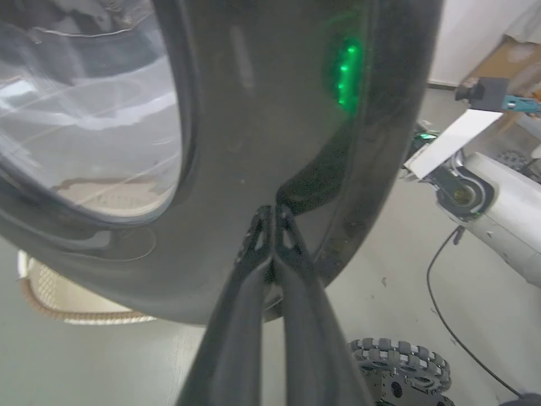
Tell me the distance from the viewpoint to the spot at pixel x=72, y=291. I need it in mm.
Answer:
502 mm
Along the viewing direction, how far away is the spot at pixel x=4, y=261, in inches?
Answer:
19.2 in
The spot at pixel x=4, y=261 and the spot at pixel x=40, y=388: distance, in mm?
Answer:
231 mm
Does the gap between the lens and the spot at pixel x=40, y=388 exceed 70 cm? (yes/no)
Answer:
no
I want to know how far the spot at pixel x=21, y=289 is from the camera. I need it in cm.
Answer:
47.8 cm
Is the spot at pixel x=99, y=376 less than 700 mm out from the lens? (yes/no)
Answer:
yes
